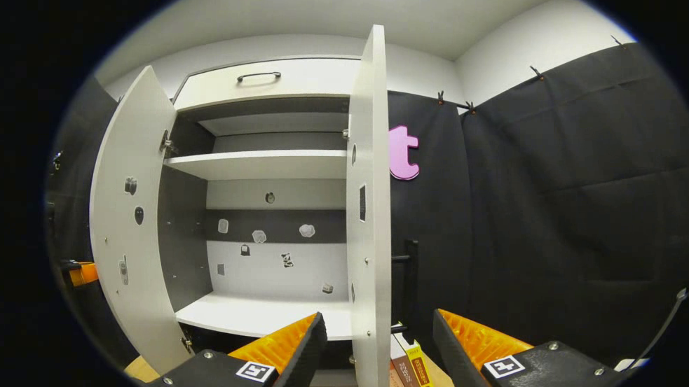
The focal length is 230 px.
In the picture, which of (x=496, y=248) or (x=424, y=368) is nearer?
(x=424, y=368)

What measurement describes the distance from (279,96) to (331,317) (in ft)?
2.431

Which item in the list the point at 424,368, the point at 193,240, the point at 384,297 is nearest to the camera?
the point at 384,297

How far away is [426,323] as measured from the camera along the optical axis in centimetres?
93.9

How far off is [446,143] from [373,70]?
3.637ft

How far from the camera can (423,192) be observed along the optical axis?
1.075 meters

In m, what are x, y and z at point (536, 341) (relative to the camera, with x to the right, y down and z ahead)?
(0.814, 0.728, 0.489)

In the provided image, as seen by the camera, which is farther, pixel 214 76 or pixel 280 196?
pixel 280 196

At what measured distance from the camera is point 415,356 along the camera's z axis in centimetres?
45.0

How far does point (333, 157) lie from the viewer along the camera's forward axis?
1.744ft

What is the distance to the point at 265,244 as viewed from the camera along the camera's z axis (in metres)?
0.776

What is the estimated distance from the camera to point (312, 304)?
70.1 cm

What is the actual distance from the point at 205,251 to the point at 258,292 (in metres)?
0.271

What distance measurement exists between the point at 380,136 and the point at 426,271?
39.69 inches

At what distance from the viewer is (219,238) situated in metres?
0.741

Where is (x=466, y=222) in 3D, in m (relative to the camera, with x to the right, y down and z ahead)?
(0.686, 0.177, 1.128)

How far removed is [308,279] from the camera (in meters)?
0.776

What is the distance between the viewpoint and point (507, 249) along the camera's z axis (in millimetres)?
865

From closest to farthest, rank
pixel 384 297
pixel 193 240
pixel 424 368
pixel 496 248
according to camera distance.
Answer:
1. pixel 384 297
2. pixel 424 368
3. pixel 193 240
4. pixel 496 248

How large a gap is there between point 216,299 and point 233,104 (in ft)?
2.379

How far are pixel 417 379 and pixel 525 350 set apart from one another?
0.626m

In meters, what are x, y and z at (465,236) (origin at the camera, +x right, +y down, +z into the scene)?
(0.672, 0.266, 1.109)
